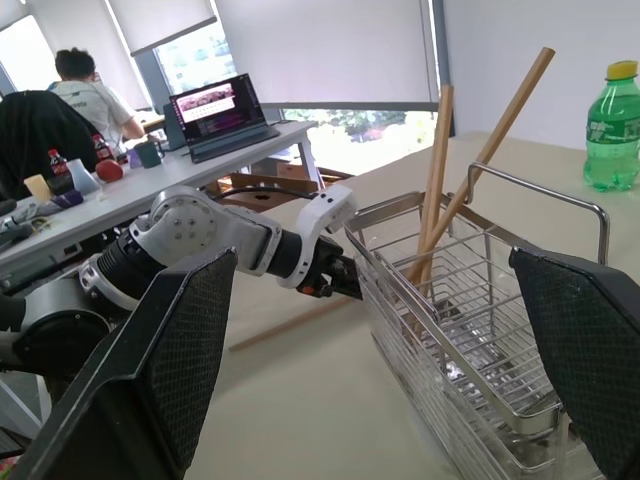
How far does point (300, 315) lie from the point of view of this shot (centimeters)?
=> Around 43.9 centimeters.
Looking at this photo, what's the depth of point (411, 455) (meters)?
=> Around 0.279 meters.
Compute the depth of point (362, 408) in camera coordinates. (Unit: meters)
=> Around 0.324 meters.
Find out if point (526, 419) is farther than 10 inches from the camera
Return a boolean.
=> False
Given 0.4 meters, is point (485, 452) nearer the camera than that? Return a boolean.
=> True
